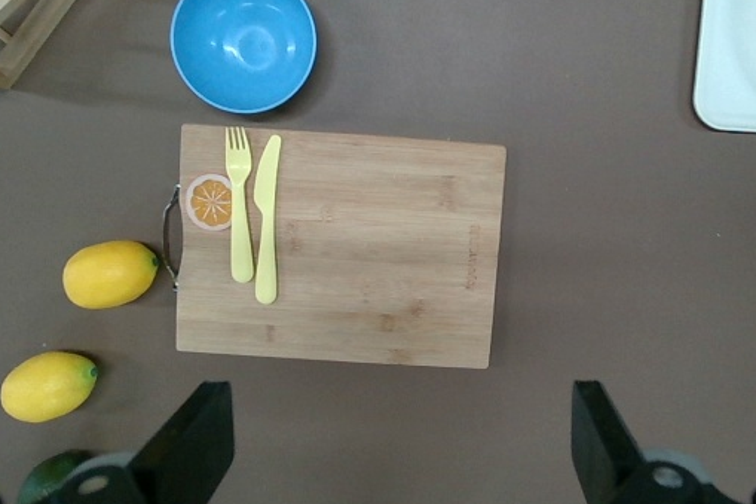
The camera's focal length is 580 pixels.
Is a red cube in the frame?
No
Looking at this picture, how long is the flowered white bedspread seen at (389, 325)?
Not in frame
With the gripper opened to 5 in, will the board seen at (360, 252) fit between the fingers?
No
